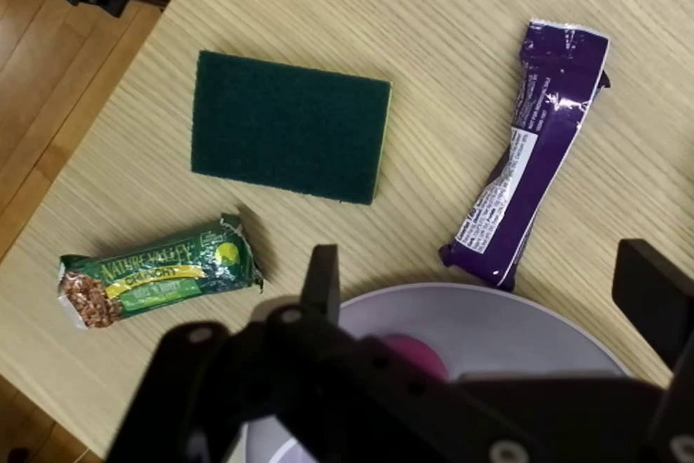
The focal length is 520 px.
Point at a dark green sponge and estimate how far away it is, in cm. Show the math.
Position in the image: (287, 120)
Endpoints: (194, 112), (381, 144)
Size in pixels = √((381 - 194)² + (144 - 112)²) = 190 px
True size ≈ 10.9 cm
Distance = focal length · true size / size in pixels = 520 · 10.9 / 190 = 29.8 cm
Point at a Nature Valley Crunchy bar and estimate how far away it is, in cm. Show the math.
Position in the image: (196, 263)
Endpoints: (58, 297), (250, 248)
Size in pixels = √((250 - 58)² + (297 - 248)²) = 198 px
True size ≈ 12.8 cm
Distance = focal length · true size / size in pixels = 520 · 12.8 / 198 = 33.6 cm
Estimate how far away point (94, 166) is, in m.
0.331
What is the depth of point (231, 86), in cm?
28.7
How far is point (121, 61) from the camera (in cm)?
116.0
